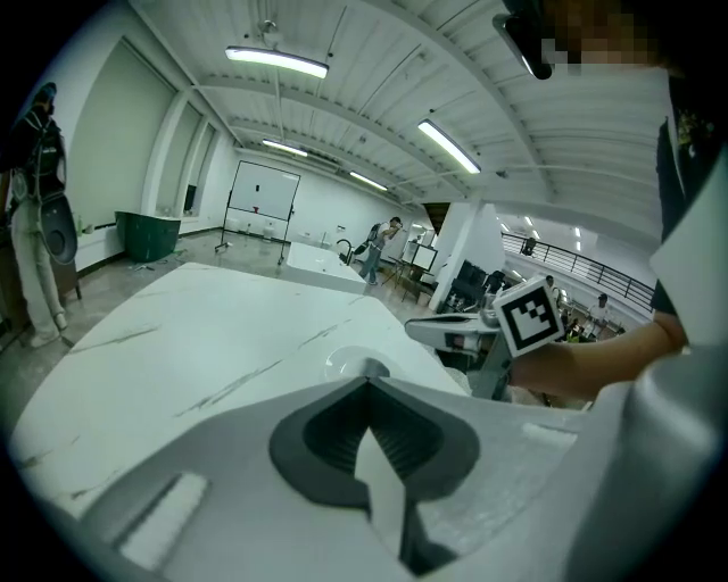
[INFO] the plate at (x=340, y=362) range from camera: 0.3 m
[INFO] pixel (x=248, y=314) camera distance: 0.3 m
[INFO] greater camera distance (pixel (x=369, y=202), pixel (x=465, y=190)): pixel (x=369, y=202)
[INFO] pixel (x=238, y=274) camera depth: 0.5 m
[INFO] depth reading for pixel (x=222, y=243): 2.8 m
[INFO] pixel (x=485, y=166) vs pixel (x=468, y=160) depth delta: 0.3 m
